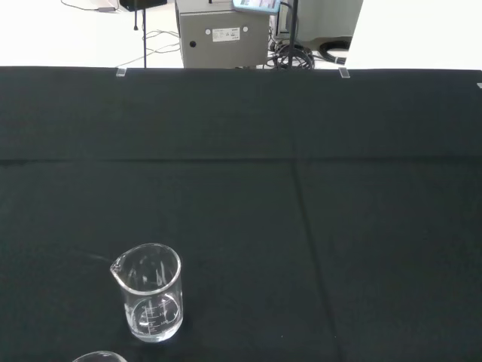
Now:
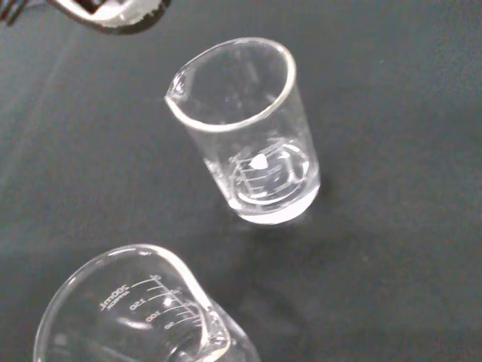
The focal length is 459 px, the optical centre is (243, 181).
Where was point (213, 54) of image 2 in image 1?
[137, 248]
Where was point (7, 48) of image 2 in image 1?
out of view
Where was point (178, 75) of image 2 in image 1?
[120, 258]
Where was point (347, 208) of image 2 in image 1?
[196, 335]
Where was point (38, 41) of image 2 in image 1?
out of view
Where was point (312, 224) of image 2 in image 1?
[177, 343]
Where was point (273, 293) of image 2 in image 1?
out of view
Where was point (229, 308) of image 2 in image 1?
out of view
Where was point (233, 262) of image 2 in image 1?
out of view
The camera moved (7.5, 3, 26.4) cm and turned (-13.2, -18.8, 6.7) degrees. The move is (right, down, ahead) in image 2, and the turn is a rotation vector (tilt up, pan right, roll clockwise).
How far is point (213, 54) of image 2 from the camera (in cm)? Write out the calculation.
Same point in image 1: (137, 248)
Lens distortion: small
Without the rotation = (137, 248) rotated by (13.2, 18.8, -6.7) degrees = (292, 144)
Shift in y = 144 - 54 = 90 px
Pixels from centre = 144 - 181 = -37 px
Depth = (focal length × move down - pixels from centre × move ahead) / shift = (459 × 3 - (-37) × 26.4) / 90 = (1377 - (-976.8)) / 90 = 2353.8 / 90 = 26.2 cm
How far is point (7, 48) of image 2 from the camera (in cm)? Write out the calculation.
Same point in image 1: out of view, so can't triangulate
Estimated depth ≈ 54.9 cm
